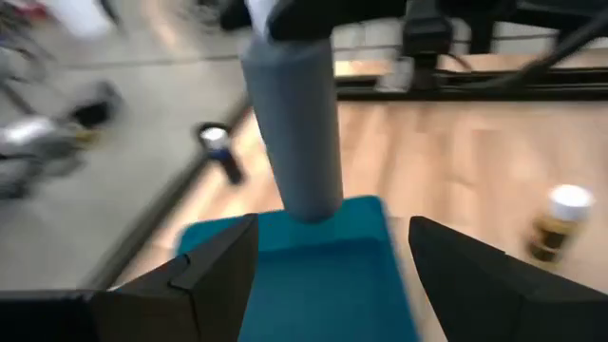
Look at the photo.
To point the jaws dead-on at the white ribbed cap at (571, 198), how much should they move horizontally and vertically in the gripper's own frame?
22.0 centimeters right / 5.5 centimeters down

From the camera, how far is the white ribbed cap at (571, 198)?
26.5 centimeters

